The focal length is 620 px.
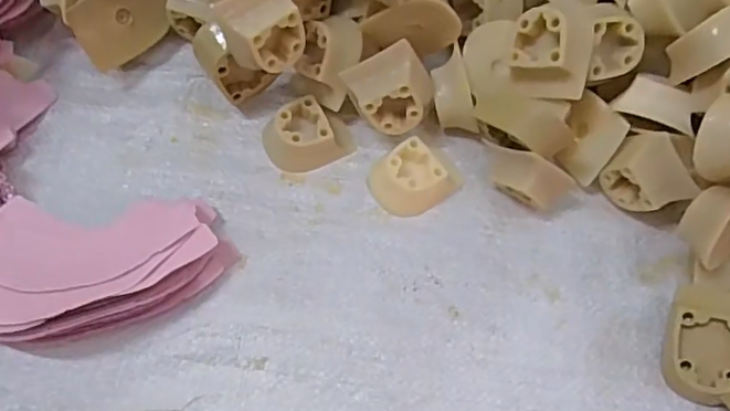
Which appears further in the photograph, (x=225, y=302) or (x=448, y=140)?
(x=448, y=140)

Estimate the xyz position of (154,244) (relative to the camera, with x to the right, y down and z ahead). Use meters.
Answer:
(-0.107, 0.020, 0.305)

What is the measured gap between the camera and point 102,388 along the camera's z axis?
0.299 m

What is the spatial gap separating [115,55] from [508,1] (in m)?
0.226

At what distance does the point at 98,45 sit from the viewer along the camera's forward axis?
348 millimetres

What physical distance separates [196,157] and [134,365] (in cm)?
12.3

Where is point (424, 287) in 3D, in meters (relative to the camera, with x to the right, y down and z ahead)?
(0.032, 0.045, 0.338)

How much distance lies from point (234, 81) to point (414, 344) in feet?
0.576

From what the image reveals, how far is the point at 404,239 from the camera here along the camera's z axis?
1.139ft

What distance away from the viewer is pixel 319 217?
0.349m

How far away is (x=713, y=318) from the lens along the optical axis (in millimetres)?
313

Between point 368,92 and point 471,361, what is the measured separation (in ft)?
0.509

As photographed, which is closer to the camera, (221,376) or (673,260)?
(221,376)

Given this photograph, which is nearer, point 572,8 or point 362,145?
point 572,8

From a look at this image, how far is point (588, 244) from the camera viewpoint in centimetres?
35.5

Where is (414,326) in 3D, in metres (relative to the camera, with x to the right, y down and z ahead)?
(0.026, 0.065, 0.328)

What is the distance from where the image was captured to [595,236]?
35.7 centimetres

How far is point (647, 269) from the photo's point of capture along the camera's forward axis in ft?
1.151

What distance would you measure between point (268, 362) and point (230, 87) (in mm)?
155

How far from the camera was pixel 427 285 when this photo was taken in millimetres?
338
